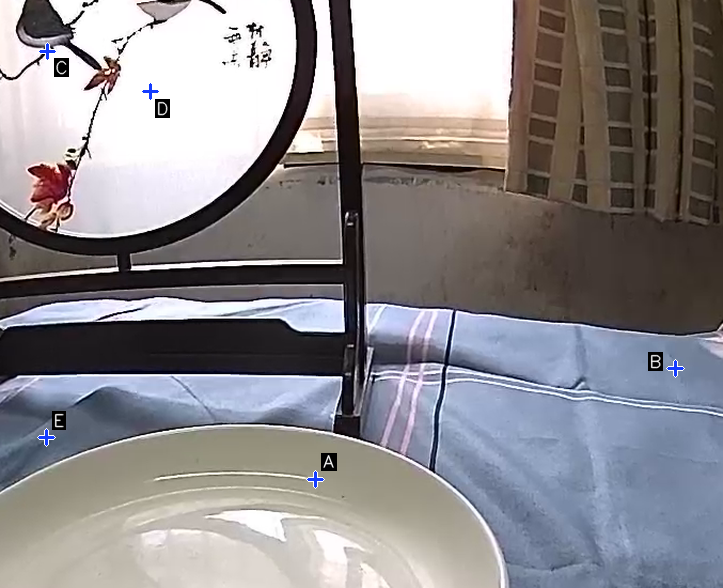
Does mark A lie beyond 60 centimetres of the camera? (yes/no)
No.
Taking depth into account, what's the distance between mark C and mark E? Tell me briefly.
About 28.7 centimetres apart.
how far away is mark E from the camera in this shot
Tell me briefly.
The depth is 40.7 centimetres.
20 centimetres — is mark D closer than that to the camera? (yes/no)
No.
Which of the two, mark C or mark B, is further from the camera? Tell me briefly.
I think mark B.
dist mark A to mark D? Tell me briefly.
Close to 29.4 centimetres.
